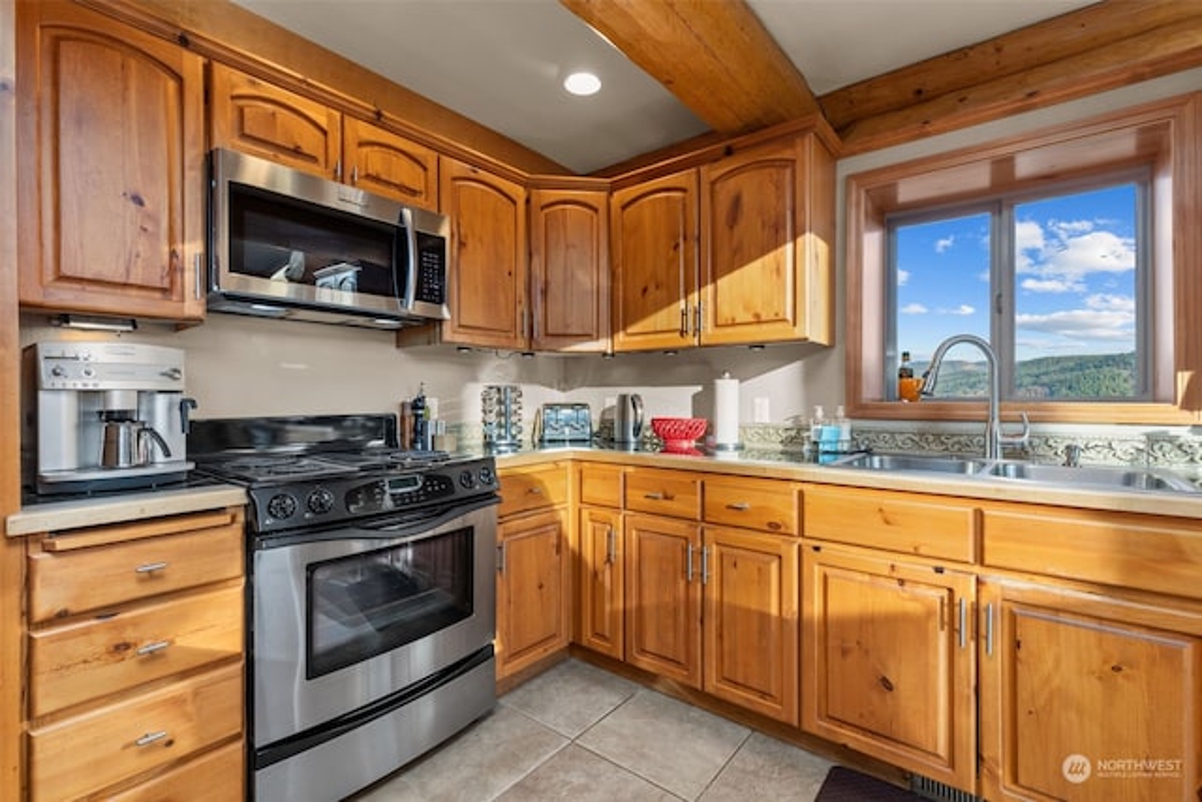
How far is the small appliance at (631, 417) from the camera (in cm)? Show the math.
Edge pixels: (630, 392), (627, 449)
Actual size ≈ 29.3 cm
Size in the image = sqrt((630 - 627)^2 + (449 - 392)^2) = 57 px
Focal length ≈ 560 px
Distance = focal length * actual size / size in the image = 560 * 29.3 / 57 = 287.9 cm
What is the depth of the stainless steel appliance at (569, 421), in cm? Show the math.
Edge pixels: (539, 423), (592, 423)
Actual size ≈ 28.4 cm
Size in the image = 592 - 539 = 53 px
Distance = focal length * actual size / size in the image = 560 * 28.4 / 53 = 300.1 cm
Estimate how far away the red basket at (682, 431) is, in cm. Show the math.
Edge pixels: (651, 425), (708, 427)
Actual size ≈ 26.7 cm
Size in the image = sqrt((708 - 651)^2 + (427 - 425)^2) = 57 px
Distance = focal length * actual size / size in the image = 560 * 26.7 / 57 = 262.3 cm
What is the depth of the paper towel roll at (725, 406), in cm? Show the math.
Edge pixels: (725, 372), (725, 450)
Actual size ≈ 36.0 cm
Size in the image = 450 - 372 = 78 px
Distance = focal length * actual size / size in the image = 560 * 36.0 / 78 = 258.5 cm
